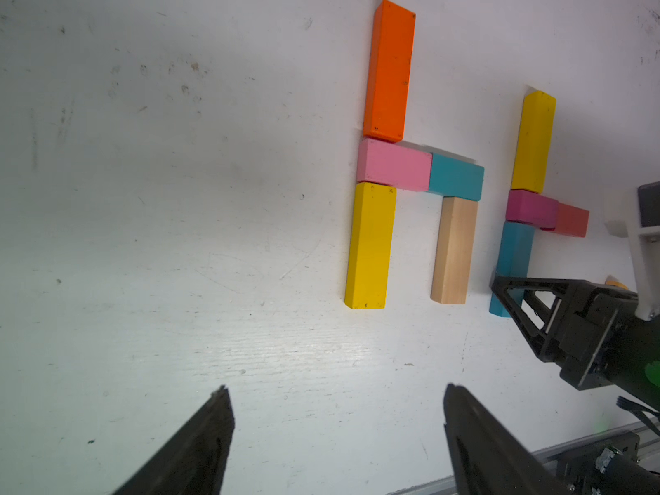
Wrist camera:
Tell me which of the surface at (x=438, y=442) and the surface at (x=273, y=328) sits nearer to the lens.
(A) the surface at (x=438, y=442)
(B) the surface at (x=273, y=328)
B

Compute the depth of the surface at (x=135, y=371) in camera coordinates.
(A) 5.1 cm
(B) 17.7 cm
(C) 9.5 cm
B

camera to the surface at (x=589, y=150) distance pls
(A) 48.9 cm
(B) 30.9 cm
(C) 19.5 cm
B

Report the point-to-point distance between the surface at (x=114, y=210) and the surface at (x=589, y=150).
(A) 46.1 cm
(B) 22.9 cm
A

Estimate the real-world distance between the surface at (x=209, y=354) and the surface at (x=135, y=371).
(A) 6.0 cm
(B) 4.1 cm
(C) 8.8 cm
B

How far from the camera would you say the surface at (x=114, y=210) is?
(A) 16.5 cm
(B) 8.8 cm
A

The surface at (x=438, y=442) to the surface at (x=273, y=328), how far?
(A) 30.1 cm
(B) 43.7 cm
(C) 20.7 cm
C

